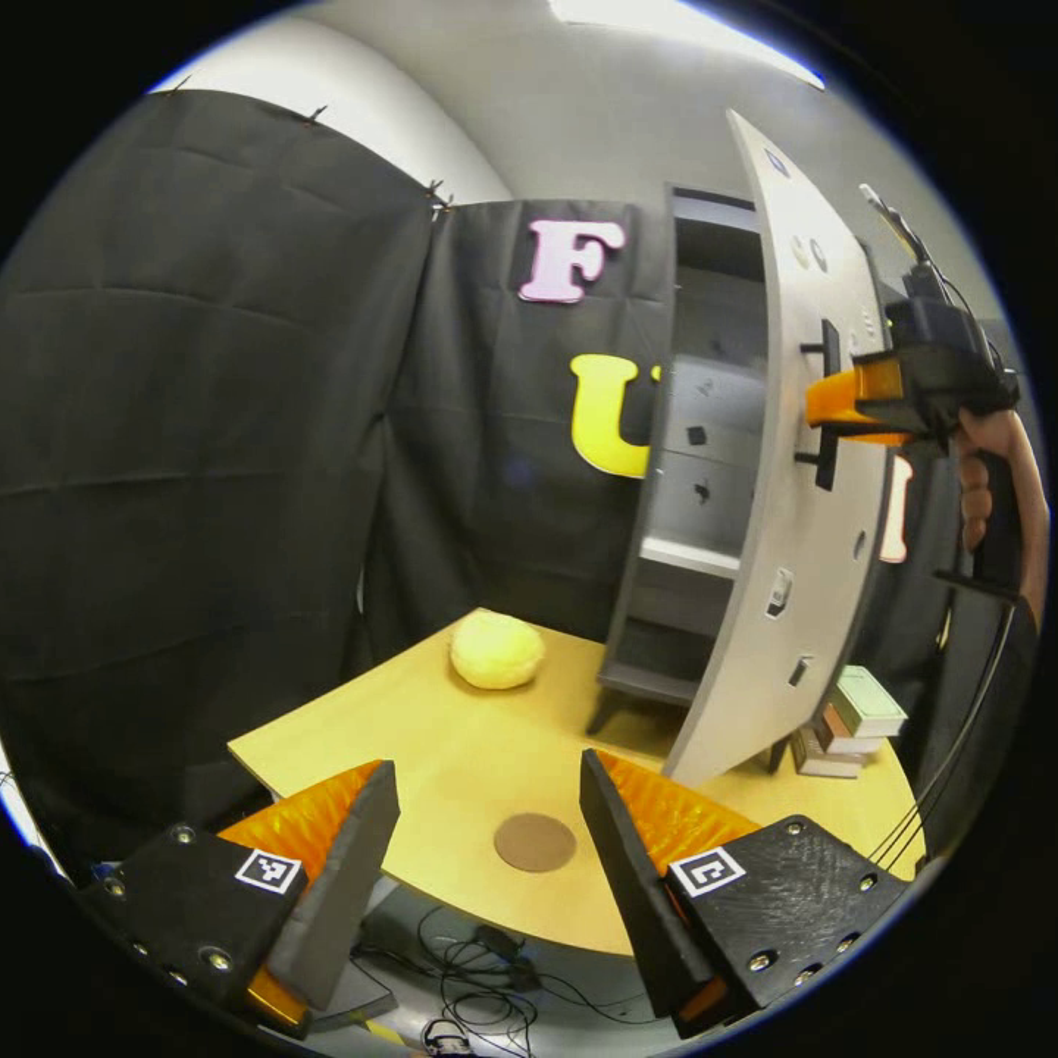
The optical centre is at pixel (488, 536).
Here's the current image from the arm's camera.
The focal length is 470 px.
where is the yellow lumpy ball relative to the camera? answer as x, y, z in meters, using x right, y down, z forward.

(0.011, 0.210, 0.796)

